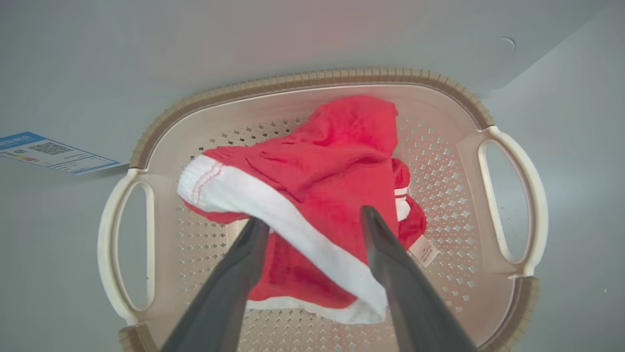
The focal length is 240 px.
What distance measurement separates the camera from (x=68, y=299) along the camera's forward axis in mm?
236

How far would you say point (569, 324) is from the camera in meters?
0.332

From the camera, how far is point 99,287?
0.804ft

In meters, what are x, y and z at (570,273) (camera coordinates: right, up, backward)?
(0.394, -0.131, -0.348)

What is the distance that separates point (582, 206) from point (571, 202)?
0.027m

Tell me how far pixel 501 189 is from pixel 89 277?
21.21 inches

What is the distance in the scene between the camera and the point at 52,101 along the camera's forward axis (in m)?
0.147

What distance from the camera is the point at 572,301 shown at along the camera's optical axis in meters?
0.340

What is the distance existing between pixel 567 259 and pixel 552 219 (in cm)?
6.5

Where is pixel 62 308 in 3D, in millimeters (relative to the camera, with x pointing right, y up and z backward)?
(-262, -125, -234)

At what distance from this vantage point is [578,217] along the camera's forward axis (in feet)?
1.213

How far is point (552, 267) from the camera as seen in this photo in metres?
0.345

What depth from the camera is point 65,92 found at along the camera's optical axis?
152 millimetres

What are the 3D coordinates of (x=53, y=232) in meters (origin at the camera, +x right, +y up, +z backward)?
(-0.281, -0.048, -0.245)

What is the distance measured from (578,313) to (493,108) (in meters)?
0.338

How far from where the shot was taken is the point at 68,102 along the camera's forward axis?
15.7 cm
